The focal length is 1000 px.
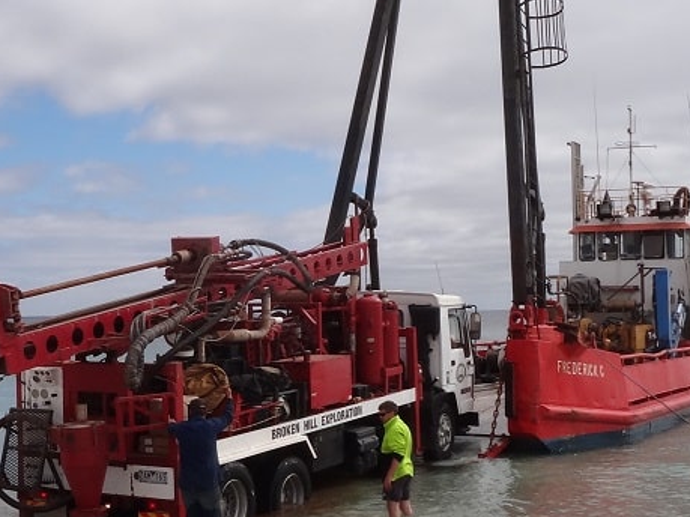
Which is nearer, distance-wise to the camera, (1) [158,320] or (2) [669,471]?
(1) [158,320]

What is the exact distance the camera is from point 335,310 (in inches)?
542

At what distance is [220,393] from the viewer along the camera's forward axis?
33.0 ft

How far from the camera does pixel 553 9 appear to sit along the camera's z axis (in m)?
17.9

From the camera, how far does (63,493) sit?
1056 centimetres

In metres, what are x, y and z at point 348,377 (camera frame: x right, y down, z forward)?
(0.04, 1.53, 12.94)

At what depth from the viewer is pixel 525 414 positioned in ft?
52.4

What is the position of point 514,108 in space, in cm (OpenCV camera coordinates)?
(294, -259, 1724)

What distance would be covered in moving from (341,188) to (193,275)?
556cm

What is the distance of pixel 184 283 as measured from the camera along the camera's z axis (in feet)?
37.8

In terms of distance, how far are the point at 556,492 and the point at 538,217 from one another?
18.6 feet

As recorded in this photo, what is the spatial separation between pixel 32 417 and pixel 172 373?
1730 millimetres

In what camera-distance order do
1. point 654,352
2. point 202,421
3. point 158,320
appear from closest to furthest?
point 202,421 → point 158,320 → point 654,352

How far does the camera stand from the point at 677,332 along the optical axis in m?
21.5

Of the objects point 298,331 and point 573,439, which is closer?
point 298,331

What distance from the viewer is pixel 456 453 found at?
16859 mm

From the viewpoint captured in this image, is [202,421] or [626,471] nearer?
[202,421]

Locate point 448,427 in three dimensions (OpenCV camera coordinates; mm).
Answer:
(1625, 2646, 15844)

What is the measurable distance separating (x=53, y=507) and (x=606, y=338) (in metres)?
13.0

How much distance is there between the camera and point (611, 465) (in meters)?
15.8

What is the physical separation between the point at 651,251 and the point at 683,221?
97cm

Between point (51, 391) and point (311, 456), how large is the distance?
3207mm

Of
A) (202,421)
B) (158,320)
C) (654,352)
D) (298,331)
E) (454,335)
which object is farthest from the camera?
(654,352)
